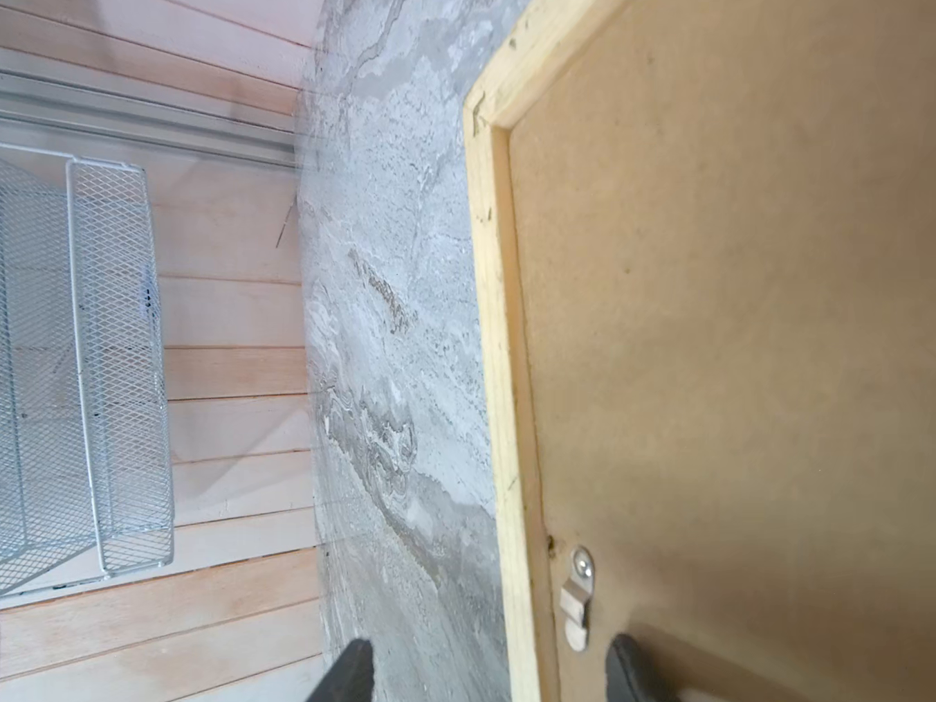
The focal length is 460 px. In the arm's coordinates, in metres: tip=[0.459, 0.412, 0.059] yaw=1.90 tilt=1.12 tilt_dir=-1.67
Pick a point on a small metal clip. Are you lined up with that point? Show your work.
Small metal clip: at (577, 598)
Going straight down, the gripper lands at: (593, 624)
Gap right in the image ≈ -0.005 m
Gap up in the image ≈ 0.004 m
Image right, in the arm's axes = (cos(yaw), sin(yaw)) = (cos(1.90), sin(1.90)) = (-0.323, 0.946)
Image up, in the arm's axes = (-sin(yaw), cos(yaw)) = (-0.946, -0.323)
Move = gap right × image right + gap up × image up = -0.005 × (-0.323, 0.946) + 0.004 × (-0.946, -0.323) = (-0.002, -0.006) m
Target = tip + move = (0.459, 0.412) + (-0.002, -0.006) = (0.457, 0.406) m
Distance to move = √((-0.002)² + (-0.006)²) = 0.006 m
Lined up (within 0.02 m)? 0.006 < 0.02, so yes
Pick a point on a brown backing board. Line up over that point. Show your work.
Brown backing board: at (862, 352)
Going straight down, the gripper lands at: (593, 624)
Gap right in the image ≈ 0.050 m
Gap up in the image ≈ 0.058 m
Image right, in the arm's axes = (cos(yaw), sin(yaw)) = (cos(1.90), sin(1.90)) = (-0.323, 0.946)
Image up, in the arm's axes = (-sin(yaw), cos(yaw)) = (-0.946, -0.323)
Move = gap right × image right + gap up × image up = 0.050 × (-0.323, 0.946) + 0.058 × (-0.946, -0.323) = (-0.071, 0.029) m
Target = tip + move = (0.459, 0.412) + (-0.071, 0.029) = (0.388, 0.441) m
Distance to move = √((-0.071)² + 0.029²) = 0.077 m
Lined up already (within 0.02 m)? 0.077 ≥ 0.02, so no
